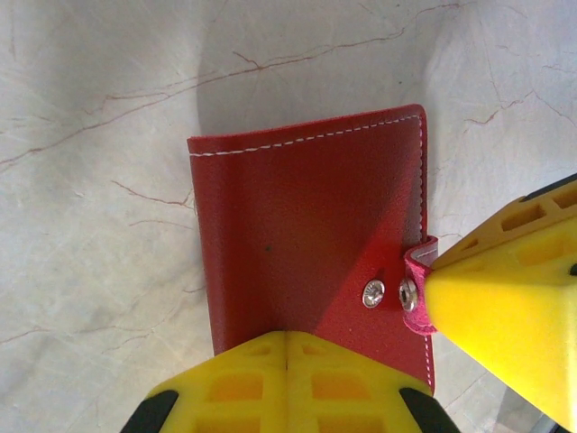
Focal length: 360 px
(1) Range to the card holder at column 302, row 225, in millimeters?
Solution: 85 mm, roughly.
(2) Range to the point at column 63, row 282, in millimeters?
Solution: 72 mm, roughly.
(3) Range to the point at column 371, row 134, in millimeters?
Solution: 91 mm, roughly.
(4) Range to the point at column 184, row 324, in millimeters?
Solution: 89 mm, roughly.
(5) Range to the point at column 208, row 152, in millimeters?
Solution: 71 mm, roughly.
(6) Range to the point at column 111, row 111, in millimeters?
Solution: 72 mm, roughly.
